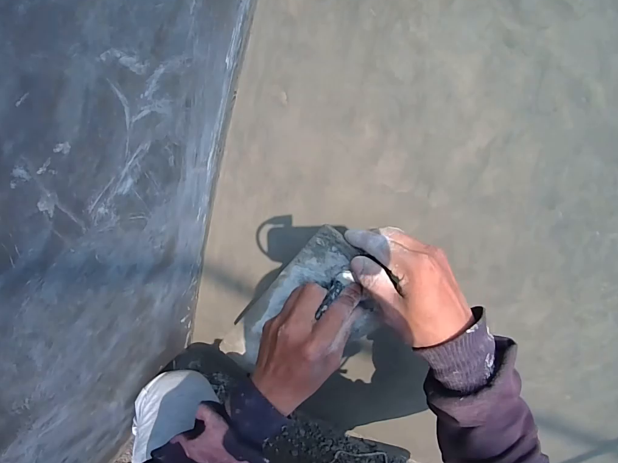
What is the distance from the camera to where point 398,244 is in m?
0.293

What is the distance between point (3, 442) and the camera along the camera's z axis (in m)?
0.227

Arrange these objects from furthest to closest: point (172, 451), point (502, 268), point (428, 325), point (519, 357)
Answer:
point (519, 357) → point (502, 268) → point (172, 451) → point (428, 325)

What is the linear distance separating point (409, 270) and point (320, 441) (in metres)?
0.740

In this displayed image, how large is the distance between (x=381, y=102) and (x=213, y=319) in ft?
1.872

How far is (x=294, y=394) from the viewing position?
31.3cm

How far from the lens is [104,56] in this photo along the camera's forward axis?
0.185 m

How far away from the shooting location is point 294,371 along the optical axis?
304 millimetres

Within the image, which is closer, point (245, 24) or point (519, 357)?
point (245, 24)

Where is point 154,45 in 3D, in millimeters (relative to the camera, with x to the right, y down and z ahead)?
(-104, -133, 225)

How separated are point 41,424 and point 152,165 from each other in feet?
1.020

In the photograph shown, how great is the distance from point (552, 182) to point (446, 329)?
201 mm

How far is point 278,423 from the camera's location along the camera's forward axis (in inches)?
12.31

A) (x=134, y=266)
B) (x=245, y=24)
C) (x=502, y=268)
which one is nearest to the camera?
(x=245, y=24)

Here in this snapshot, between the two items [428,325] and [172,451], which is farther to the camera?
[172,451]

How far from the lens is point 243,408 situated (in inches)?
12.25

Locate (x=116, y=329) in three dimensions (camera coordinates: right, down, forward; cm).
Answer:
(-22.7, 11.7, 39.4)

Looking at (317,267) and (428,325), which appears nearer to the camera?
(428,325)

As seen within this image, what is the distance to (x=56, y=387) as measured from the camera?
0.989ft

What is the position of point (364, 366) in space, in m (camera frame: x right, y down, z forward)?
(0.103, 0.239, 0.636)

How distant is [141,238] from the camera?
35.9cm

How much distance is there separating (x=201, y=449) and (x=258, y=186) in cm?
31.6

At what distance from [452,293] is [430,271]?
28mm
